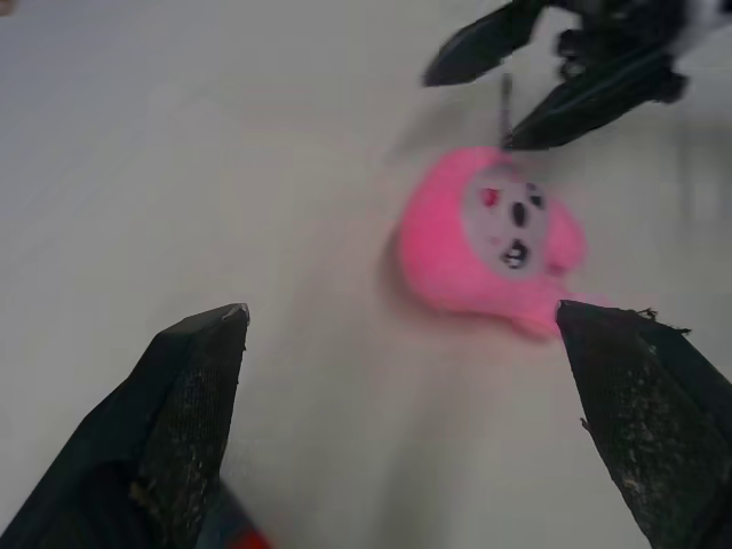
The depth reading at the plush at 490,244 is 192 mm.
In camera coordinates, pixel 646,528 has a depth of 70 mm.
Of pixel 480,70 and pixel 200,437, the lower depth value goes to pixel 200,437.
